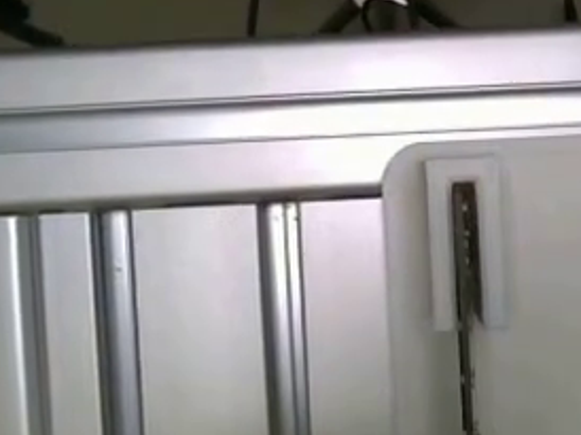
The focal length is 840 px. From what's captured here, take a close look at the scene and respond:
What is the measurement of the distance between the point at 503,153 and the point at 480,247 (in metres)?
0.031

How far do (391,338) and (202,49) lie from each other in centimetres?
8.1

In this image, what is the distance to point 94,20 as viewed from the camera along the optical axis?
1074mm

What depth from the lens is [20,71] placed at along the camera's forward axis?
0.207 m

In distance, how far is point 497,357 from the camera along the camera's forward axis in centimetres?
18.6

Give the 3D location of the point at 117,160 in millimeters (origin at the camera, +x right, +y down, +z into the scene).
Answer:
(-40, -13, 203)

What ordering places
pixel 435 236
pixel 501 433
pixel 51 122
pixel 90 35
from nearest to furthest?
pixel 435 236 → pixel 501 433 → pixel 51 122 → pixel 90 35

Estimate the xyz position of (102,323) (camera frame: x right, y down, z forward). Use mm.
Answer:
(-44, 25, 206)

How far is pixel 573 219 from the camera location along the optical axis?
184mm

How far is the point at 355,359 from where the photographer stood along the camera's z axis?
0.198 meters

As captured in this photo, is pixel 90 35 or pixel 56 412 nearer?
pixel 56 412

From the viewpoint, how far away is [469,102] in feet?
0.636

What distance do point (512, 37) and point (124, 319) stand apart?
0.373 ft

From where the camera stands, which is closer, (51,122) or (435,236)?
(435,236)

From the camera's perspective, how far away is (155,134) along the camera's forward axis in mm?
204

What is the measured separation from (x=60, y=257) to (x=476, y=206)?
10.1cm

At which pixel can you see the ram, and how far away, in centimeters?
(467,257), 16.5 centimeters

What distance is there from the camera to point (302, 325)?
200 millimetres
